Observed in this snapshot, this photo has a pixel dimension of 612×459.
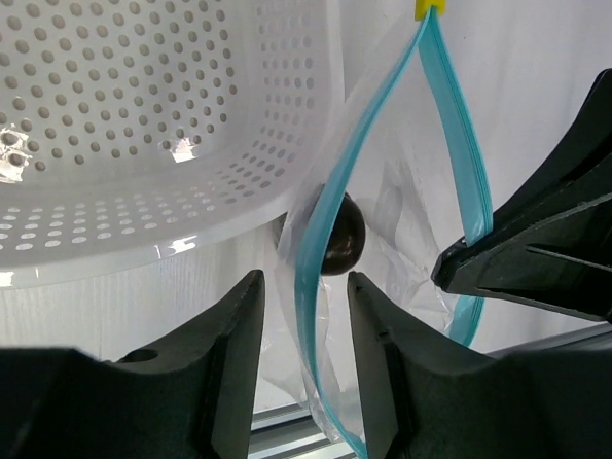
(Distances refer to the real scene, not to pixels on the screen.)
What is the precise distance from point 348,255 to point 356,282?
14.7 cm

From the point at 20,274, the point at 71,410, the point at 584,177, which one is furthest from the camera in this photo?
the point at 20,274

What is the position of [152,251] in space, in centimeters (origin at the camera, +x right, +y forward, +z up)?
(-7.7, 20.3, -1.1)

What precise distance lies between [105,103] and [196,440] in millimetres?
243

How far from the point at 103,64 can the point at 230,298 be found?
20.6 centimetres

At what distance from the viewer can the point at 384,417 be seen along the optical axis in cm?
8.1

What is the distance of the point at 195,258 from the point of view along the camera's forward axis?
0.303m

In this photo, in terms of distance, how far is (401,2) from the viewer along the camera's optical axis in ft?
1.092

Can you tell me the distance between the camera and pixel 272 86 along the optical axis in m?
0.275

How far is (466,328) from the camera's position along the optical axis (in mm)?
180

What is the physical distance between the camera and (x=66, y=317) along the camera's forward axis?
27.2 cm

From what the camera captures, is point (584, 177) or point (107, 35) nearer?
point (584, 177)

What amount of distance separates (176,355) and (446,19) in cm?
38.8

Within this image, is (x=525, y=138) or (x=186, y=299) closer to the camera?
(x=186, y=299)

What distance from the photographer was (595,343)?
65.8cm

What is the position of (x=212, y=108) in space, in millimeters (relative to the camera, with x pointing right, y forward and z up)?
(-65, 280, 84)

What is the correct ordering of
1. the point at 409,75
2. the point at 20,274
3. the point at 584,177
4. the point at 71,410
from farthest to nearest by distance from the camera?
the point at 409,75, the point at 20,274, the point at 584,177, the point at 71,410

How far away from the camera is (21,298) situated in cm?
25.7

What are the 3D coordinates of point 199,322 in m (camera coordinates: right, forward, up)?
(-0.025, 0.094, -0.022)

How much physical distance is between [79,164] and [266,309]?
17.8 centimetres

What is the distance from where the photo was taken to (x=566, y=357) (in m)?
0.033

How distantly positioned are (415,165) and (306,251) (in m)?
0.265

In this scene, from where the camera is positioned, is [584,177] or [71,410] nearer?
[71,410]
